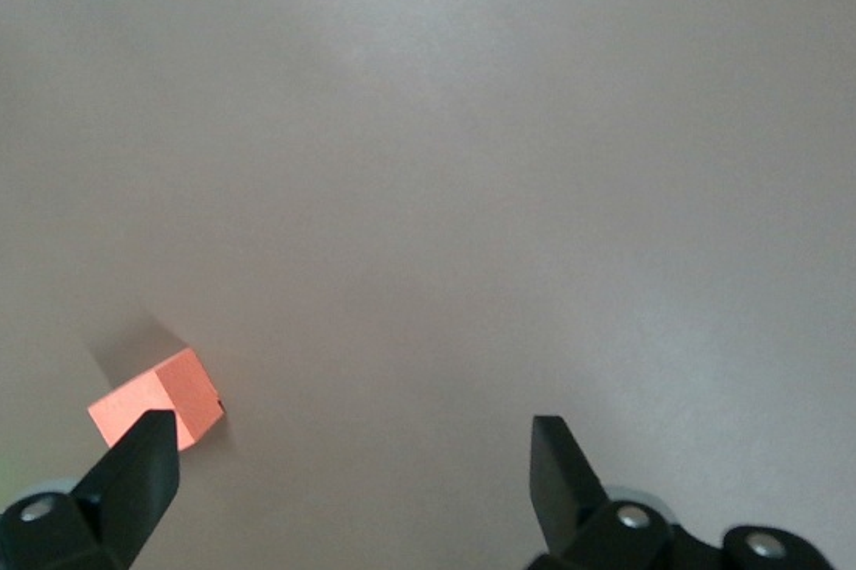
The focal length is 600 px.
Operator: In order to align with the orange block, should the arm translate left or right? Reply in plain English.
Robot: I'd say left.
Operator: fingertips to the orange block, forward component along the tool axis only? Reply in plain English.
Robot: 0.276 metres.
